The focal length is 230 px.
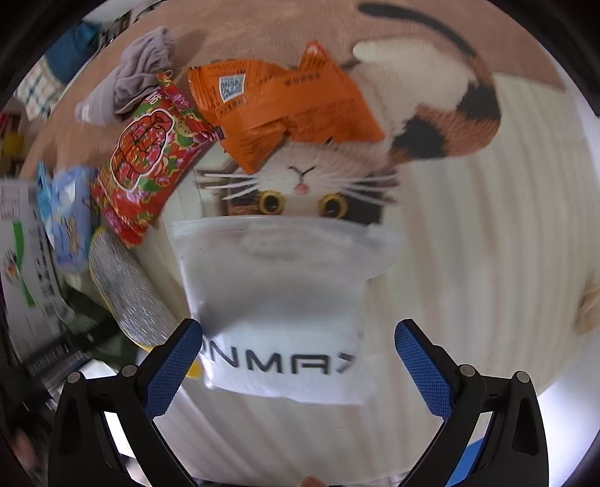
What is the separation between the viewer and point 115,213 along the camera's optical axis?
143mm

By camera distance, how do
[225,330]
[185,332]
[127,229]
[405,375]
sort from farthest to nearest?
[405,375] → [127,229] → [225,330] → [185,332]

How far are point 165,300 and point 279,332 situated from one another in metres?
0.12

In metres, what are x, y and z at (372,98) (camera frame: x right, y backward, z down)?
(0.057, -0.138, -0.117)

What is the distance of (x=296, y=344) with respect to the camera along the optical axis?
0.12 meters

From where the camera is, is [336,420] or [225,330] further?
[336,420]

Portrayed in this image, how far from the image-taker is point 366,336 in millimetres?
171

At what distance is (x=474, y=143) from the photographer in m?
0.13

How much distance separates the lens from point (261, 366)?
0.12 metres

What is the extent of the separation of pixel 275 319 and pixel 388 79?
0.633 ft

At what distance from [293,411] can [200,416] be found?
0.12 metres

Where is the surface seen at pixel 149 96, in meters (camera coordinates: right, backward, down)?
(-0.114, -0.121, -0.123)

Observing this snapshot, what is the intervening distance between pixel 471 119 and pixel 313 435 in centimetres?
34.7

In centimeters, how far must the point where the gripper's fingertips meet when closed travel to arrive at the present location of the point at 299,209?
7.2

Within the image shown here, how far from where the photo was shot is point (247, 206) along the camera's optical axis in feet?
0.52

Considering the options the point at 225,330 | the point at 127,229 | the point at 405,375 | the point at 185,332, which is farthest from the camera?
the point at 405,375

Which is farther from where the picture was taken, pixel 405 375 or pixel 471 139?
pixel 405 375

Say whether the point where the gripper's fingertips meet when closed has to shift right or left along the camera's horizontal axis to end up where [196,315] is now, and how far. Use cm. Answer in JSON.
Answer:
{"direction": "left", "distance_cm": 5.9}

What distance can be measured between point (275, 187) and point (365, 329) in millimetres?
127

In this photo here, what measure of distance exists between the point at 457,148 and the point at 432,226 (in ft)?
0.23

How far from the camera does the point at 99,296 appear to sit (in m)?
0.16

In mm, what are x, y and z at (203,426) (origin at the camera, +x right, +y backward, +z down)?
(-117, -213, 217)

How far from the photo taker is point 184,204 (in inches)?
6.46

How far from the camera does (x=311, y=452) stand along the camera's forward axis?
201 mm

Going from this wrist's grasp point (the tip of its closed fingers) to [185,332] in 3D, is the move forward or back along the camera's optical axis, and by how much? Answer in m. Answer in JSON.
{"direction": "back", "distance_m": 0.037}

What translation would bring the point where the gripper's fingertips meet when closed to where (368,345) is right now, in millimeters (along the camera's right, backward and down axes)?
(57, -43, 39)

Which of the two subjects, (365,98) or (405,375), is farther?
(405,375)
